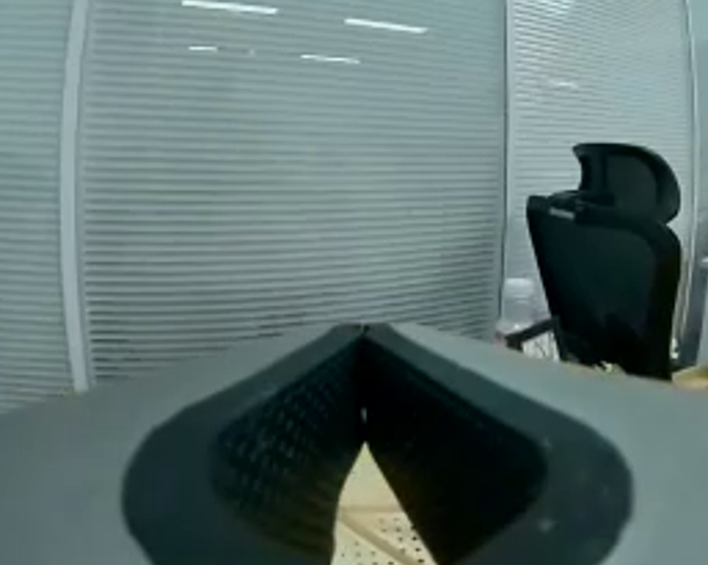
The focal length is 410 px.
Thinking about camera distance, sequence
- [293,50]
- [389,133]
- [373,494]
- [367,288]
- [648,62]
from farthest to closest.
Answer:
[648,62] → [367,288] → [389,133] → [293,50] → [373,494]

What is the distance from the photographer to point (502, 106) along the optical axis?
1009mm

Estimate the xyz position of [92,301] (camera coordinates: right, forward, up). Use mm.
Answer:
(-549, 838, -71)

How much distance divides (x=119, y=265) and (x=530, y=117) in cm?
109.3

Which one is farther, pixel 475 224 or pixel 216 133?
pixel 475 224

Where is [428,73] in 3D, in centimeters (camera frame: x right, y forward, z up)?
(18.6, 91.1, 49.7)

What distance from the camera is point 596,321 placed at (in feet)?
3.004

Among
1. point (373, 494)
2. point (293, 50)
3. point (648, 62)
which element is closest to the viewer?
point (373, 494)

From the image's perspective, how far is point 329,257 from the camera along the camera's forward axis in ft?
3.193

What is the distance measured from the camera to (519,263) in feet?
3.826

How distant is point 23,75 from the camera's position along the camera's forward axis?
2.097ft

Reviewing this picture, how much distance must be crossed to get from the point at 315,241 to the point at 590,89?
973 mm

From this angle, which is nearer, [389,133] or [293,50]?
[293,50]

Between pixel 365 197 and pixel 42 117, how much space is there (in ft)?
2.370

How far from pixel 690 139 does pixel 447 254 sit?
48.92 inches

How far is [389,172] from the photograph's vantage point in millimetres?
958

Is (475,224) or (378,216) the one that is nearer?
(378,216)

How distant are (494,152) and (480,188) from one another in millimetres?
105

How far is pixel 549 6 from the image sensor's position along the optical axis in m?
0.966

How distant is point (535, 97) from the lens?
1.033 metres

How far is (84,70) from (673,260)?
118.3 cm

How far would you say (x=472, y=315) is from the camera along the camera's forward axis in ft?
3.829

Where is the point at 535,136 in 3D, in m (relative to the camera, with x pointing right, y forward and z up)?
(0.519, 1.068, 0.383)
